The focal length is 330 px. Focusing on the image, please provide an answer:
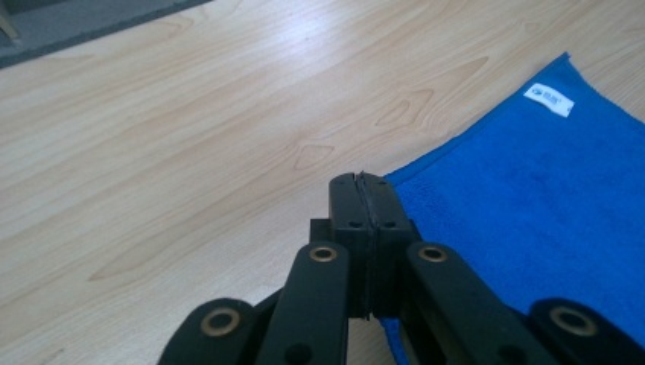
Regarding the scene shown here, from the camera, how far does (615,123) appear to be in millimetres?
251

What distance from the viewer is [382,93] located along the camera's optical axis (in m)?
0.253

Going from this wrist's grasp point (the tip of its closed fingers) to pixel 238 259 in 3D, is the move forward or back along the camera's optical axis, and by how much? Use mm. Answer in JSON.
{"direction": "forward", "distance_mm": 68}

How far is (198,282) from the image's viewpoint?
0.570 feet

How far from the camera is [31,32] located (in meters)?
1.068

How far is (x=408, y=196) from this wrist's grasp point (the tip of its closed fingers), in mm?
103

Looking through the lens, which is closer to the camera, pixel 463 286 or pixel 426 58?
pixel 463 286

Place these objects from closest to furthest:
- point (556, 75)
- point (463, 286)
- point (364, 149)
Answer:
1. point (463, 286)
2. point (364, 149)
3. point (556, 75)

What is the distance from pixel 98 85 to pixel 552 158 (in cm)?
32.6

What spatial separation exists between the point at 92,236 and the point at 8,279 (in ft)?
0.132

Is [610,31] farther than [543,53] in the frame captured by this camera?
Yes

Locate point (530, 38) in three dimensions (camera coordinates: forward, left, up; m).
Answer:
(0.303, -0.191, 0.133)

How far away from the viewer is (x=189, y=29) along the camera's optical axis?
27.2 centimetres

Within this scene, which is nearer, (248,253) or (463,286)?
(463,286)

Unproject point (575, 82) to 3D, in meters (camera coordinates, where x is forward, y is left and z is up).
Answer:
(0.271, -0.209, 0.083)

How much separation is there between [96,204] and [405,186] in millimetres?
185

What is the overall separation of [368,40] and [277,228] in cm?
18.6

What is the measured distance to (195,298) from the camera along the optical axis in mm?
170

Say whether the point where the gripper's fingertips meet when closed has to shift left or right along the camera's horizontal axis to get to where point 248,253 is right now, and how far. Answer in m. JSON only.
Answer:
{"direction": "left", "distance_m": 0.051}

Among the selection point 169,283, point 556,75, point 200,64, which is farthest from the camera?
point 556,75

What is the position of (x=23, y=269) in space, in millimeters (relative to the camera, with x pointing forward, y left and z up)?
(169, 155, -45)

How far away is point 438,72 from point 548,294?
0.585 feet

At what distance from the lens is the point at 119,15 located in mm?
1144

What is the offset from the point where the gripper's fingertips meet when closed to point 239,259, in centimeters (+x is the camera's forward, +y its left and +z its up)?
(6.8, 5.5, -3.5)

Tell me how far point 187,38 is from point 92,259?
0.599 feet

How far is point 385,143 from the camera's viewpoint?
22.9 centimetres

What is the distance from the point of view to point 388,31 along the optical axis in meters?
0.291
